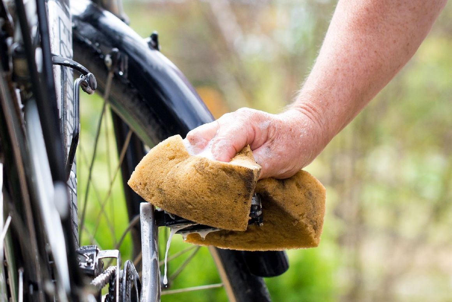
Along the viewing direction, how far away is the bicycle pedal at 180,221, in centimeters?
66.6 cm

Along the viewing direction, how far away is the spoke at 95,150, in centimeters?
88.7 cm

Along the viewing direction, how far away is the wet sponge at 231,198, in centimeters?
64.5 cm

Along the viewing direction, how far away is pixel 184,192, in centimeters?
64.2 cm

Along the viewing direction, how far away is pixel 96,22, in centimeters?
87.7 cm

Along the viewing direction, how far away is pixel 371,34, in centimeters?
77.0 cm

